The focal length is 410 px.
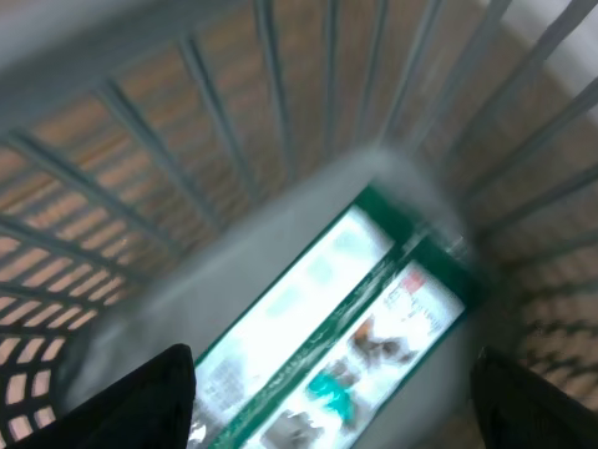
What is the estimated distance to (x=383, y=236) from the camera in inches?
14.23

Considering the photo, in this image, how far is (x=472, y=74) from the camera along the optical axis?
253 mm

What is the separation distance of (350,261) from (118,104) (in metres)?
0.230

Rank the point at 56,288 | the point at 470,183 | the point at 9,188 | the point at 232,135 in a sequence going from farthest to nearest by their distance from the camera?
1. the point at 470,183
2. the point at 56,288
3. the point at 232,135
4. the point at 9,188

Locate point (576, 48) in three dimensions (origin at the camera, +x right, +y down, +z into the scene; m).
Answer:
(0.137, -0.087, 0.188)

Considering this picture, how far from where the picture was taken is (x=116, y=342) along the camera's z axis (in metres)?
0.338

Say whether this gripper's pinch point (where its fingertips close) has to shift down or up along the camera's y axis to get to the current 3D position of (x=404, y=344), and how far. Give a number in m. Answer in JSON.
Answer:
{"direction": "down", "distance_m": 0.067}

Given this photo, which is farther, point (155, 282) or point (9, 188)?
point (155, 282)

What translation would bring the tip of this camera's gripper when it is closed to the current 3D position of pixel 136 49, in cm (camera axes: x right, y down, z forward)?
(-7.0, -10.2, 6.8)

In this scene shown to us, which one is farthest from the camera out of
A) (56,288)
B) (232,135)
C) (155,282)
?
(155,282)

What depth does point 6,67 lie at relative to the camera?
0.141 m

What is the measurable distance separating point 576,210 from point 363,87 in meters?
0.164

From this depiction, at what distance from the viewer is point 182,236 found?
309 mm

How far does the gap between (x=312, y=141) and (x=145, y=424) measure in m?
0.257

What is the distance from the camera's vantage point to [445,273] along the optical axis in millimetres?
349

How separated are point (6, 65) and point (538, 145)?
0.264 meters

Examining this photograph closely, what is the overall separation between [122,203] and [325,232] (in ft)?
0.589

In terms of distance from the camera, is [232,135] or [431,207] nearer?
[232,135]

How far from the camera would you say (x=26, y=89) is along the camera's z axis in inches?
5.90

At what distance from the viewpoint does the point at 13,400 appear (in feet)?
0.949

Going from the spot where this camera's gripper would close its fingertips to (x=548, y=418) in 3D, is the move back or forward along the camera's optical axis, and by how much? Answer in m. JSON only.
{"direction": "back", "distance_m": 0.033}

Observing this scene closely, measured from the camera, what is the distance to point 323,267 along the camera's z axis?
0.354 metres

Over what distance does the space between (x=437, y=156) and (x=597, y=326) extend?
17.3 centimetres

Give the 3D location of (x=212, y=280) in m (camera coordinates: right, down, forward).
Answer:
(-0.073, 0.047, 0.351)

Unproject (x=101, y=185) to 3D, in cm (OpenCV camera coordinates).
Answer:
(-10.0, -2.0, 21.4)

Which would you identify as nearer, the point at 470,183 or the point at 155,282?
the point at 470,183

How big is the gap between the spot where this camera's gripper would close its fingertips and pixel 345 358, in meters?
0.250
